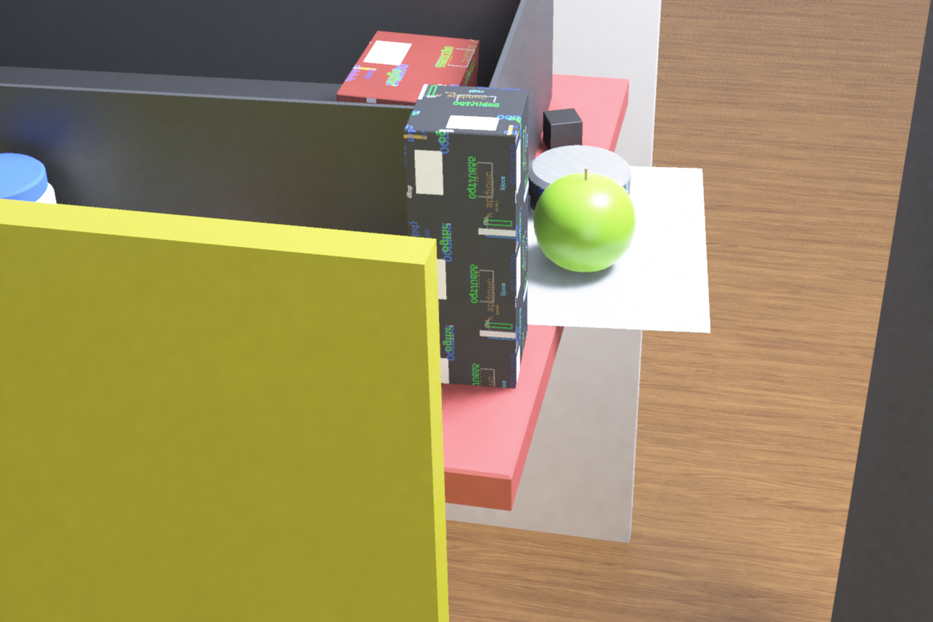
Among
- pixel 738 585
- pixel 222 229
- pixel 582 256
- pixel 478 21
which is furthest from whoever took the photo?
pixel 738 585

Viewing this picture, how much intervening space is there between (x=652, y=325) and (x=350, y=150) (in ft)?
0.830

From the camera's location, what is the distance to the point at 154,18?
1423 mm

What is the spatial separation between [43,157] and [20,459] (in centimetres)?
43.2

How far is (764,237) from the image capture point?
2.684 metres

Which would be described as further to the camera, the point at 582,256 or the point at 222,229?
the point at 582,256

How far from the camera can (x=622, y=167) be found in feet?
3.941

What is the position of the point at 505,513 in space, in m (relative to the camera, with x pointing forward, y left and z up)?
(2.017, -0.054, -0.278)

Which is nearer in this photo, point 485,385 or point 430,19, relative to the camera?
point 485,385

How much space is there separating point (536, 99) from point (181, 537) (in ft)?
2.236

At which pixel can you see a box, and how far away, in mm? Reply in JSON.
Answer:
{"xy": [474, 223], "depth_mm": 939}

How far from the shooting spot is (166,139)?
103.2 cm

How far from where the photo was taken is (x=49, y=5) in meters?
1.434

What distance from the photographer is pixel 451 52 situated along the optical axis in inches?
51.12

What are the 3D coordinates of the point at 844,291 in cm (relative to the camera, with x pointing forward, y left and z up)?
(252.5, -64.9, 3.3)

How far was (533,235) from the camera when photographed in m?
1.180

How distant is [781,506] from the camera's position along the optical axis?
205.7 cm

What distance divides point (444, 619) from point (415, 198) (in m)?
0.328
